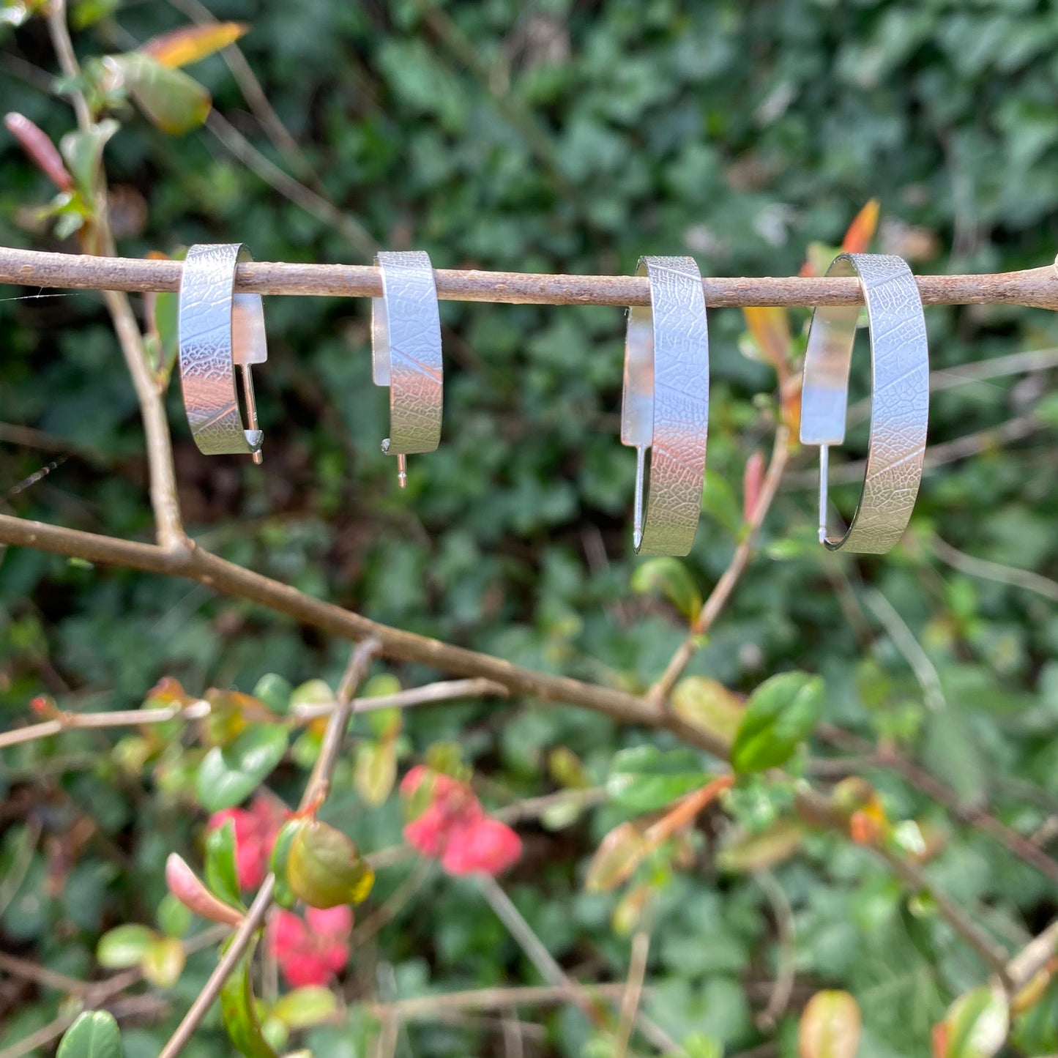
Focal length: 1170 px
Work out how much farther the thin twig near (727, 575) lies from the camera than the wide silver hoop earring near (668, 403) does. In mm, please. 53
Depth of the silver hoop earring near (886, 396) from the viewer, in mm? 107
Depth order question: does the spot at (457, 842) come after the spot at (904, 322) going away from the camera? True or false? true
